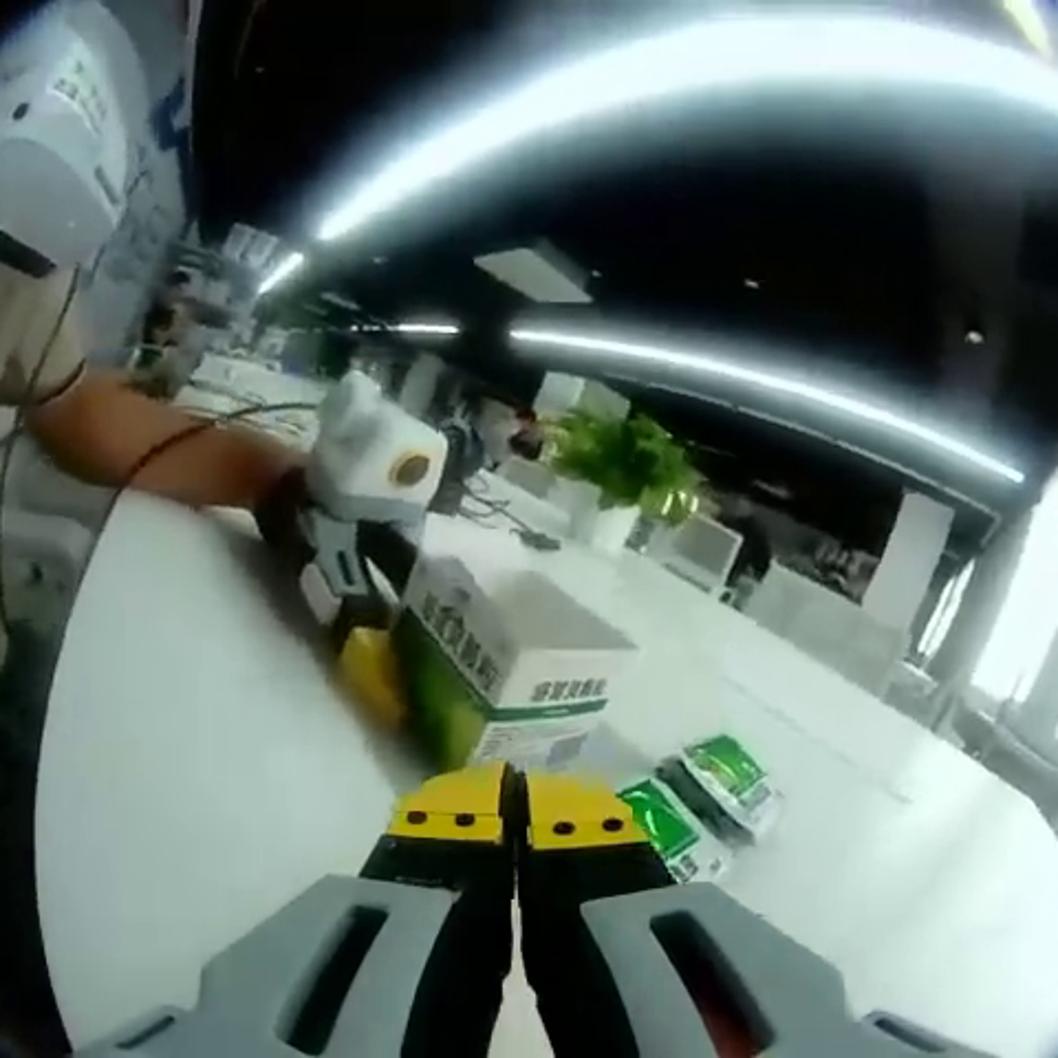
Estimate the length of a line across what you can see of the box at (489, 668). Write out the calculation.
Physical span ≈ 10.4 cm
Endpoints: (398, 655), (616, 688)
Span in the image = √((616 - 398)² + (688 - 655)²) = 220 px
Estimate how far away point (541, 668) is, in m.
0.17
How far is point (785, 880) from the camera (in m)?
0.17
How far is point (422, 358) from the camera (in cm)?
507.8
